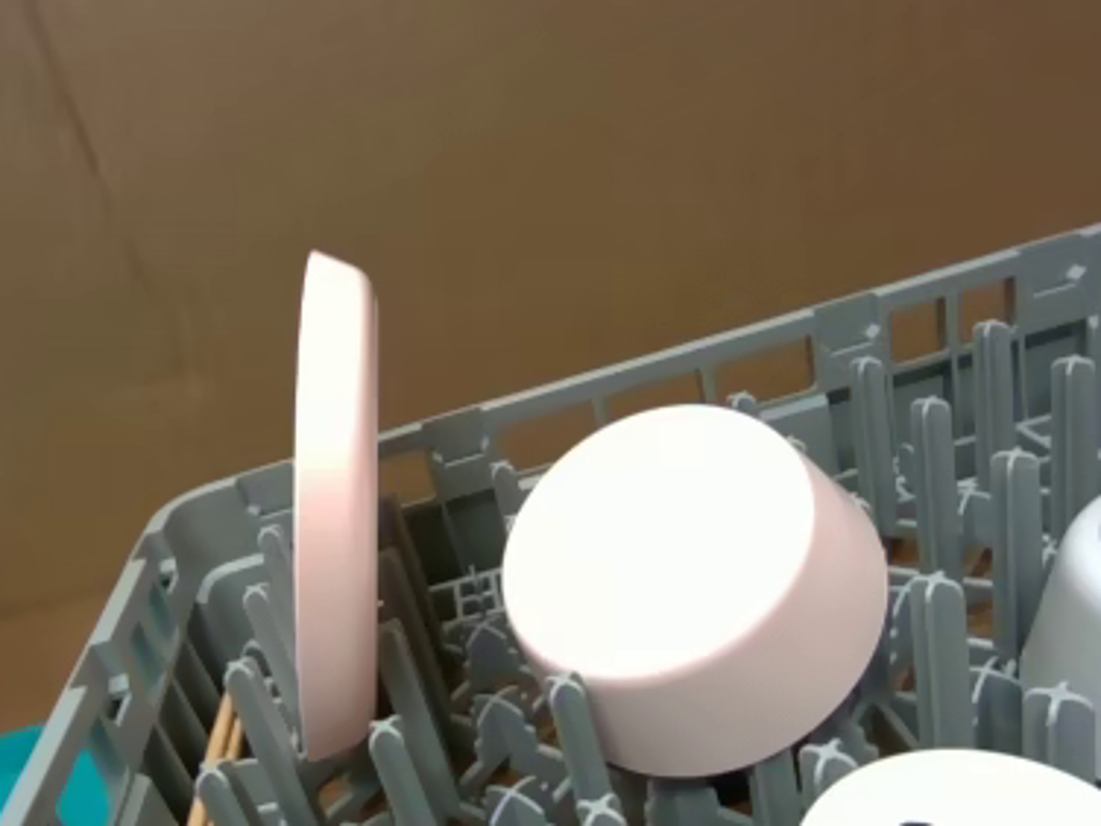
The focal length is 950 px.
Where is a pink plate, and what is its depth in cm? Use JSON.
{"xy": [338, 376], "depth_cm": 27.2}
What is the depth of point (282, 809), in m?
0.344
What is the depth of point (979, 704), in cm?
28.9
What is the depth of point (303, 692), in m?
0.287
